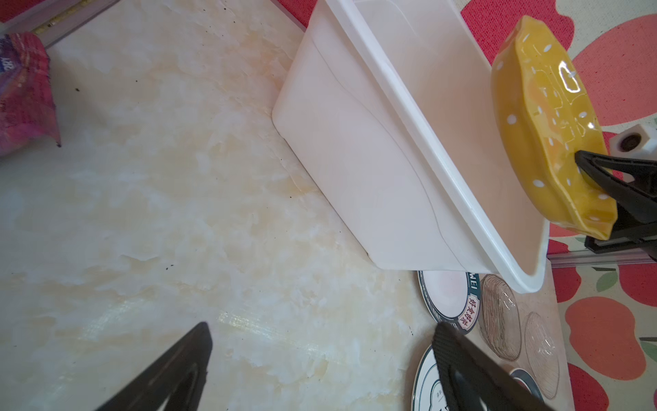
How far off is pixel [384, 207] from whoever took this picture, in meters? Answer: 0.252 m
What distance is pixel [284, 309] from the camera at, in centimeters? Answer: 25.9 cm
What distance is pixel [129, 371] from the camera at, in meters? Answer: 0.184 m
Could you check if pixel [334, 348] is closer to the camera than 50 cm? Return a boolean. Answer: True
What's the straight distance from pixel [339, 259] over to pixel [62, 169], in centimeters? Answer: 28.7 cm
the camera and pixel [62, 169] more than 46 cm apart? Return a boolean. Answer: False
